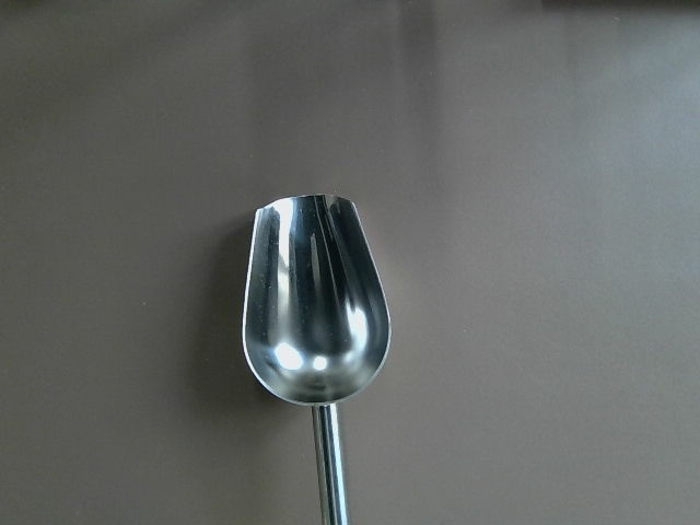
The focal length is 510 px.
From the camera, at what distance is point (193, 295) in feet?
1.213

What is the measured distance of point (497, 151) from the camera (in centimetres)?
37.4

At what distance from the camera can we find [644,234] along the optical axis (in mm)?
374

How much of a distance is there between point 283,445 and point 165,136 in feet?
0.796

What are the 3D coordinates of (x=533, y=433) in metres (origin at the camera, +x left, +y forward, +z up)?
(-0.133, 0.370, -0.126)

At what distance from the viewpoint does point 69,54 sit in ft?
1.225

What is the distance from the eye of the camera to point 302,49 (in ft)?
1.230

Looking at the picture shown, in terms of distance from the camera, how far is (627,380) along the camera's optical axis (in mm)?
371

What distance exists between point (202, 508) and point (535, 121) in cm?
37.3

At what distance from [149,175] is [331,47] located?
165mm

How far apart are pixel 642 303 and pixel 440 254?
154mm

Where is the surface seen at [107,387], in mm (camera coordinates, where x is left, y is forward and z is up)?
(177, 368, -92)

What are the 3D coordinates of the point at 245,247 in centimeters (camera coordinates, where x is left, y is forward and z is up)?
(7.8, 37.1, 1.0)

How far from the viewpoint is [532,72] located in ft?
1.233

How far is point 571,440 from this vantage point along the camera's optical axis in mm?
370

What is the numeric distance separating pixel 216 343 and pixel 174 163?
136 mm

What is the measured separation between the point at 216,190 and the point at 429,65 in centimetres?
18.3

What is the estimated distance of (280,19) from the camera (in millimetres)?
375
